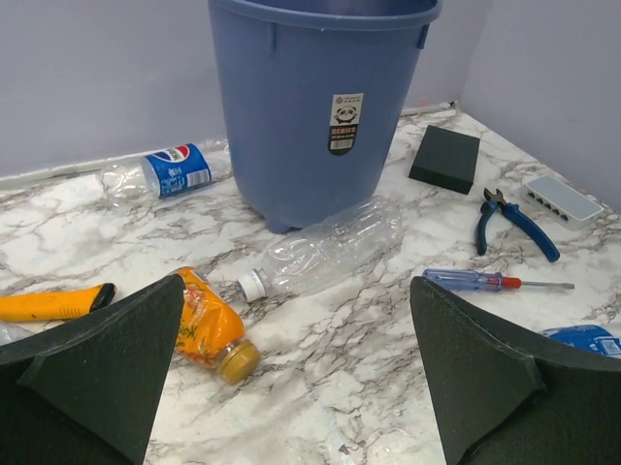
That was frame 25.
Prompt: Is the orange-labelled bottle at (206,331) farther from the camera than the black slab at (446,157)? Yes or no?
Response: No.

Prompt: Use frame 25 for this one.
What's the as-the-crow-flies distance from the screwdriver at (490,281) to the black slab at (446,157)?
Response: About 26.0 centimeters.

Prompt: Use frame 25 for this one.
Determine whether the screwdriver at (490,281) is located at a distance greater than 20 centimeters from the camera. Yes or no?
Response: Yes.

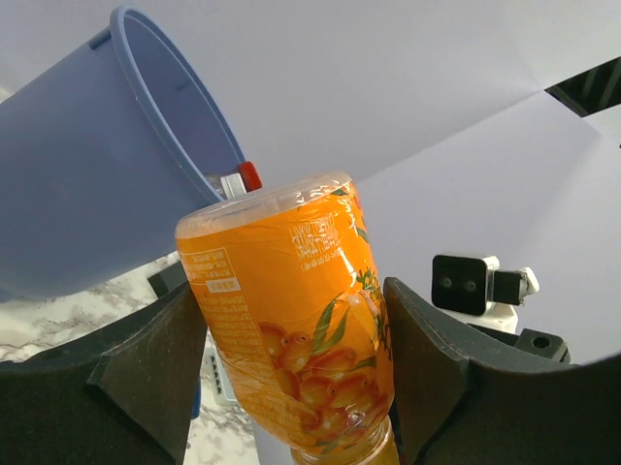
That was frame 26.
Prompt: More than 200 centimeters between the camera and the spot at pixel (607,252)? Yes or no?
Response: No.

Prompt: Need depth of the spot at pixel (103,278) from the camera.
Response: About 41.8 centimeters.

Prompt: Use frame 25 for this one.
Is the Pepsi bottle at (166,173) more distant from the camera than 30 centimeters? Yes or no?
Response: Yes.

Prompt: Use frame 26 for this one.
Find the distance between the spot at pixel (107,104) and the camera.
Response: About 30.1 centimeters.

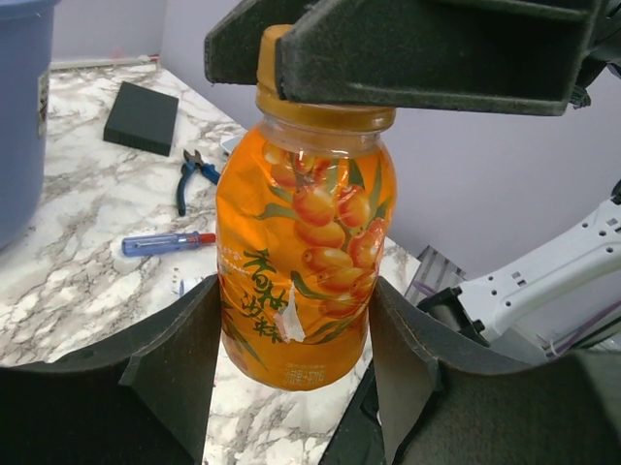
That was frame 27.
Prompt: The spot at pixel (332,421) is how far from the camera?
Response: About 43.8 centimeters.

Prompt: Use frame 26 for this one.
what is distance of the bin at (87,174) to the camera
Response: About 31.7 centimeters.

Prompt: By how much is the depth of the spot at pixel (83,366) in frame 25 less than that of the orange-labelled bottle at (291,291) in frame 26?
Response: 2.0 centimeters.

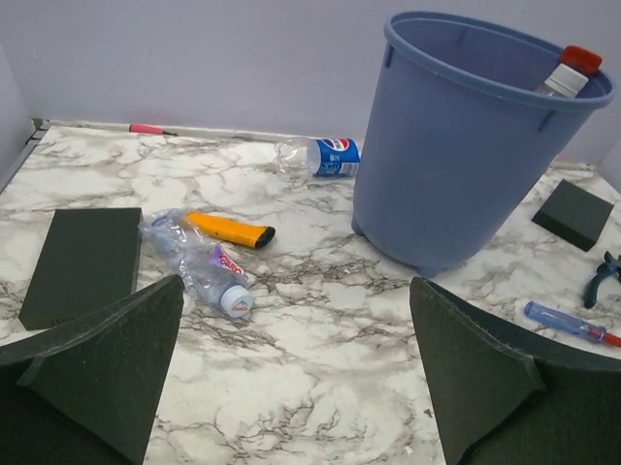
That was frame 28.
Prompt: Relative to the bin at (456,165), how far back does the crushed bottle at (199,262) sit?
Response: About 6.3 centimeters.

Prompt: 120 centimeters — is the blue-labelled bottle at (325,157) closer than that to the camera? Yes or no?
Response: Yes.

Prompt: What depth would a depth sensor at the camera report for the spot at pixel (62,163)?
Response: About 57.0 centimeters.

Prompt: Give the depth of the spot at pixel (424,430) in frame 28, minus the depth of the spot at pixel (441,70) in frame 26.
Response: -42.7 centimeters.

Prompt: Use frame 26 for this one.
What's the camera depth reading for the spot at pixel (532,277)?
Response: About 26.9 centimeters.

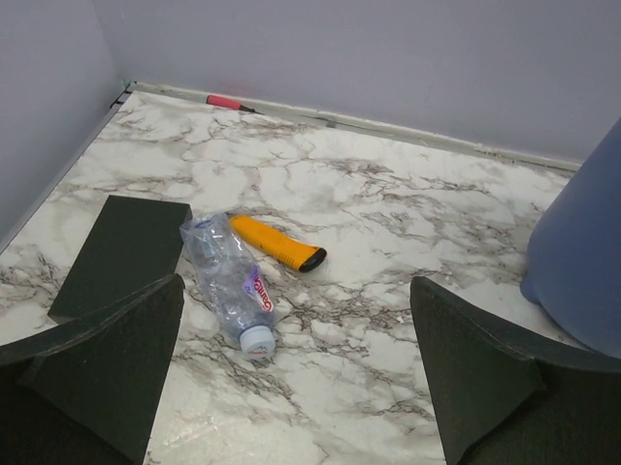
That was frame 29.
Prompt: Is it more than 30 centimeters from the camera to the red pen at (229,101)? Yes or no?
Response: Yes.

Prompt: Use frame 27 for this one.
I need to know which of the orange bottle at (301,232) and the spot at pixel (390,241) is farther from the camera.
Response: The spot at pixel (390,241).

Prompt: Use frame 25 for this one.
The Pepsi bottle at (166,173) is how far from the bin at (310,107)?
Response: About 26.5 centimeters.

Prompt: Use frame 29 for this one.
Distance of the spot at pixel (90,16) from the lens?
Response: About 55.8 centimeters.

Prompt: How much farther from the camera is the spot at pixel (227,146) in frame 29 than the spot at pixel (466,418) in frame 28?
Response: 46.6 centimeters.

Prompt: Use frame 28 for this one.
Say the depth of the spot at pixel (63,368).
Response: About 7.8 centimeters.

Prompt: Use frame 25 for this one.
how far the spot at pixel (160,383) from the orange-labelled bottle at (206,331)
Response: About 22.9 centimeters.

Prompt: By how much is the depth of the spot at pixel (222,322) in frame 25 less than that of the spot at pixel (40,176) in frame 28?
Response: 19.3 centimeters.

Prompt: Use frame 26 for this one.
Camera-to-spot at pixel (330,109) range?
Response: About 79.3 centimeters.

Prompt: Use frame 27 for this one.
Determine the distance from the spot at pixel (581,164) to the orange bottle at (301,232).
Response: About 65.5 centimeters.

